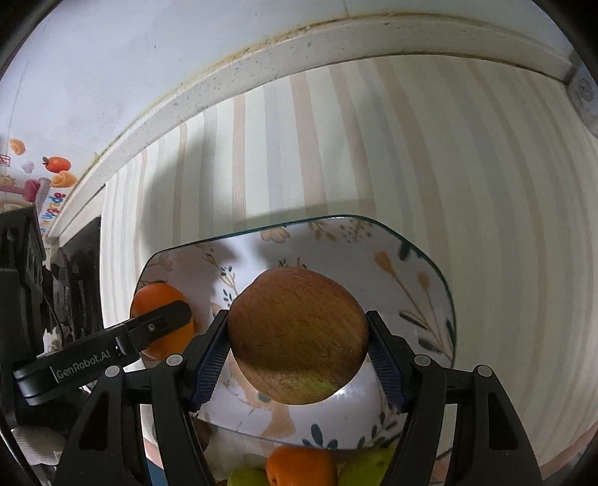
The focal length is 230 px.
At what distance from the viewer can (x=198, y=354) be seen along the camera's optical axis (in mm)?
74

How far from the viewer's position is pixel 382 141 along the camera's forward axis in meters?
0.146

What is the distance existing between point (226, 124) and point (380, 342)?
22.3 centimetres

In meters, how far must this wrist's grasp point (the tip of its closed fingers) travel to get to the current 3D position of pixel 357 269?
0.045

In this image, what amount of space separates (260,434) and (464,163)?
0.834 feet

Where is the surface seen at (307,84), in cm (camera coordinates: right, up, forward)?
(0.9, 15.3, 16.8)

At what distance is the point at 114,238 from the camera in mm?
262

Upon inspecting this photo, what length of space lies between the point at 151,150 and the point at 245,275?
229mm

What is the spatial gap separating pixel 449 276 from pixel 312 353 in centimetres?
10.7

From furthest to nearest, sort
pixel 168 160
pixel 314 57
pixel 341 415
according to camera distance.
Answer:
pixel 168 160 → pixel 314 57 → pixel 341 415

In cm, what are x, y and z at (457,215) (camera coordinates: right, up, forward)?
(10.8, 2.6, 12.7)

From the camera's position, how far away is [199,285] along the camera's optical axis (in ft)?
0.599

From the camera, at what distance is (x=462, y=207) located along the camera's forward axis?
0.126 m

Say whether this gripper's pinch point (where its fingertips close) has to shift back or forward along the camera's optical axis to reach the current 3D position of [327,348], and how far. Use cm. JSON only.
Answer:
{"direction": "back", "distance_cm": 4.8}

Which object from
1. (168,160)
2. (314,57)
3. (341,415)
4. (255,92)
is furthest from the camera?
(168,160)

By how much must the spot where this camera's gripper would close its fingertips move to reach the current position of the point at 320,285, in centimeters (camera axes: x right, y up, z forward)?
(0.8, 2.4, -3.9)

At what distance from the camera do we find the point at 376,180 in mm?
147

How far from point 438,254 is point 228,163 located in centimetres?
18.5

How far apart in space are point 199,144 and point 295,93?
0.362 ft

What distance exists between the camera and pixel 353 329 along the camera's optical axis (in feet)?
0.284

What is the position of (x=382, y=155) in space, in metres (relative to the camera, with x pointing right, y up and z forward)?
(0.060, 0.070, 0.146)

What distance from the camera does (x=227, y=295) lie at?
0.174 m

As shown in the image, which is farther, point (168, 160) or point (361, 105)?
point (168, 160)

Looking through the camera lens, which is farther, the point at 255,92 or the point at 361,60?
the point at 255,92

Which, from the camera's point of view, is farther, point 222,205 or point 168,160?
point 168,160

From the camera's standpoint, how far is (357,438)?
11.6cm

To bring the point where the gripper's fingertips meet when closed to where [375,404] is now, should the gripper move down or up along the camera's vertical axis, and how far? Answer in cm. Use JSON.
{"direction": "down", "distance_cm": 6.6}
